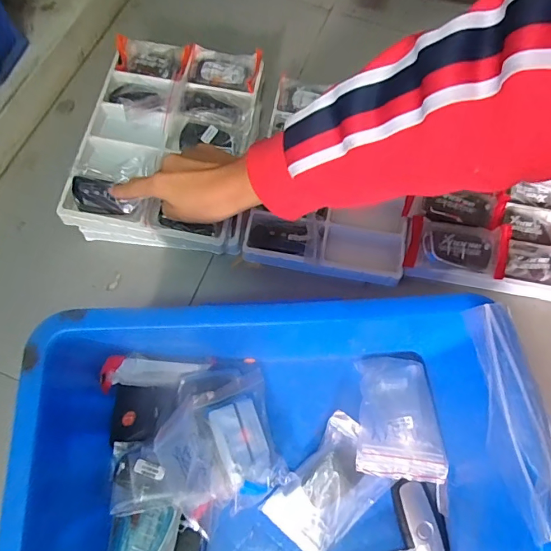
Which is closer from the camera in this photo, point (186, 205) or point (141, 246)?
point (186, 205)

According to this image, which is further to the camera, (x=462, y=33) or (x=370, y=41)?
(x=370, y=41)

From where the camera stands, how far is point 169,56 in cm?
50.0

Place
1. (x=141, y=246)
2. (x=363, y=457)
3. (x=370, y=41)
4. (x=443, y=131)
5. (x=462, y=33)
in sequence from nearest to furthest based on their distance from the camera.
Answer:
1. (x=462, y=33)
2. (x=443, y=131)
3. (x=363, y=457)
4. (x=141, y=246)
5. (x=370, y=41)

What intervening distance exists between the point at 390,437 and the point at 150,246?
31.7 cm

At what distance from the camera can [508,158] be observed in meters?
0.23

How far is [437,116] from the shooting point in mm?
227

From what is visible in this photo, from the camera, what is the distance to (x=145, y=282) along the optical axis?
475 mm

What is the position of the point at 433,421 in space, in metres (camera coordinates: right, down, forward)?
(0.143, 0.132, 0.393)

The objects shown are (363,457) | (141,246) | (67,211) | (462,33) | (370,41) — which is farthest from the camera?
(370,41)

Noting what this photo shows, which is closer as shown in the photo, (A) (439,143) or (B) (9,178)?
(A) (439,143)

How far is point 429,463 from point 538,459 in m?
0.12

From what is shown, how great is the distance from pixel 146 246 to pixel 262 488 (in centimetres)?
27.9

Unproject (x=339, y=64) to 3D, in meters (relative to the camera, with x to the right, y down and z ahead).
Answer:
(0.084, -0.277, 0.573)

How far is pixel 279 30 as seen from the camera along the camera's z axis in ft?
1.94

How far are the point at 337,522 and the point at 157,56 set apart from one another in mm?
525

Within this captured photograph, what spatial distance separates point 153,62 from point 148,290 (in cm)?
26.8

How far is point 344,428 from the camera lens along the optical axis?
0.40 metres

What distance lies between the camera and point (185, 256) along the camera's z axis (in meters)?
0.48

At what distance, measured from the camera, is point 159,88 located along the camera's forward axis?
19.77 inches

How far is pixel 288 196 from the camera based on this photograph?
0.32 meters

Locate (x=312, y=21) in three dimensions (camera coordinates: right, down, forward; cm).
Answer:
(5.1, -34.7, 59.7)

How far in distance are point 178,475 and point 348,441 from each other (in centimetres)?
15.3
